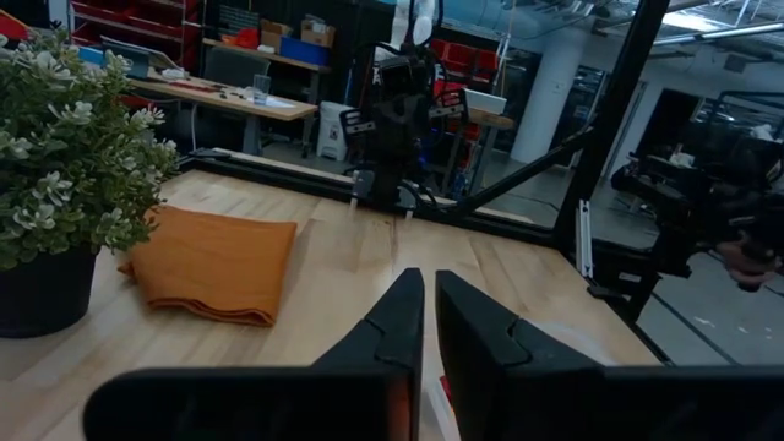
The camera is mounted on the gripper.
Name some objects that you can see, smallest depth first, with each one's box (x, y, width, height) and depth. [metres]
- green potted plant: [0, 31, 178, 307], 0.245 m
- orange folded cloth: [119, 206, 177, 120], 0.432 m
- wooden desk: [0, 170, 657, 271], 0.518 m
- clear glass cup: [252, 75, 19, 30], 2.387 m
- wooden desk: [131, 69, 187, 85], 2.467 m
- wooden desk: [441, 108, 73, 87], 2.579 m
- blue storage bin: [281, 37, 49, 29], 4.803 m
- cardboard box: [261, 20, 32, 34], 4.831 m
- cardboard box: [301, 20, 35, 28], 4.879 m

